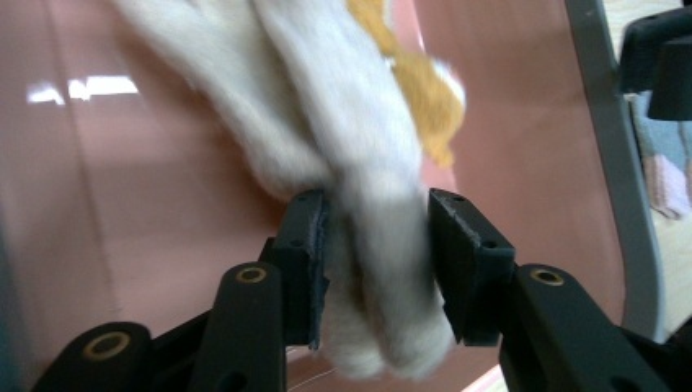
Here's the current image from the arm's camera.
Okay, the point at (327,105) versus the point at (560,332): which one's closer to the camera?
point at (560,332)

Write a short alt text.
A black gripper holds a fuzzy white item over a pink surface, with a yellow-orange item behind it.

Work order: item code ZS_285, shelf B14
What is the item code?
The item code is ZS_285.

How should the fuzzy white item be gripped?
Gently, since it looks soft.

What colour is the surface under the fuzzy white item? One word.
Pink

